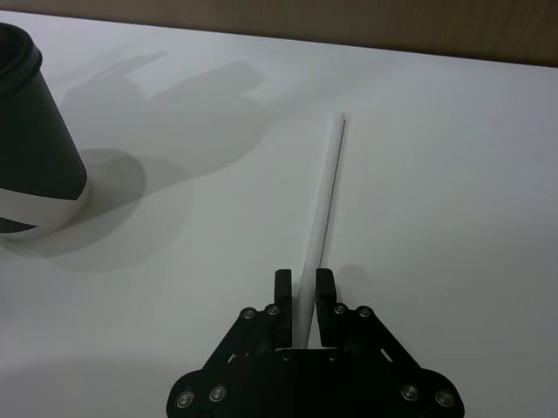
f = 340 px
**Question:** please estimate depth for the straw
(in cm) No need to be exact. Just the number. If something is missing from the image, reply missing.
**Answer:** 22

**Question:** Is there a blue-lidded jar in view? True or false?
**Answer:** False.

